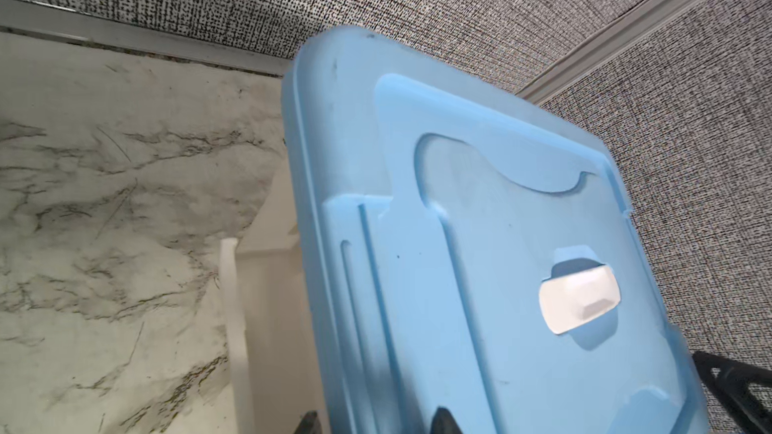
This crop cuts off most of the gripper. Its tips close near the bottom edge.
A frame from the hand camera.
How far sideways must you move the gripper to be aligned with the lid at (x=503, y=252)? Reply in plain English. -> The lateral shift required before the jaws line up with the lid at (x=503, y=252) is 0.063 metres to the right.
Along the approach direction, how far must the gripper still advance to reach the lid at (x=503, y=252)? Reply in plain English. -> Looking down the gripper's axis, the fingertips are behind the lid at (x=503, y=252) by 0.078 metres.
